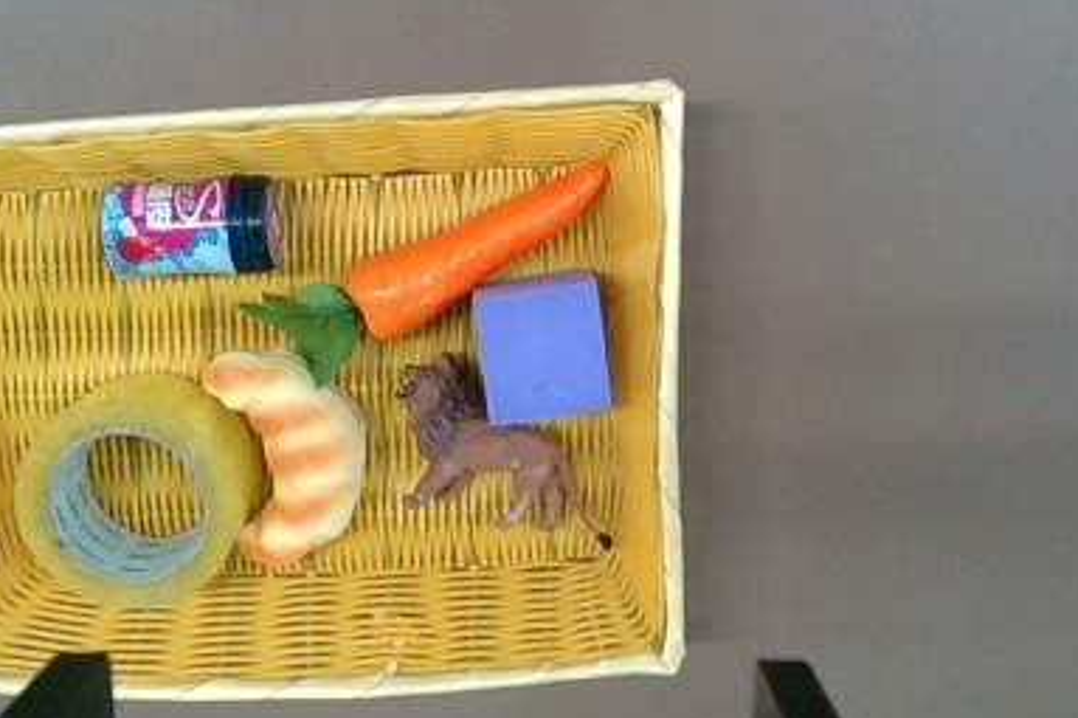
With scissors working up from the picture's bottom, which of the tape at 125,567 or the striped croissant toy at 313,426 do they reach first?
the tape
For someone facing the camera, would it be right to tell them the tape at 125,567 is on their left compared to the striped croissant toy at 313,426?
no
With pixel x increasing to the right, is the image centre's x minus the tape at 125,567's x-coordinate positive or negative?
positive
If pixel rows were numbered from the bottom of the photo upward, which of the tape at 125,567 or the striped croissant toy at 313,426 would sit on a lower-numbered row?
the tape
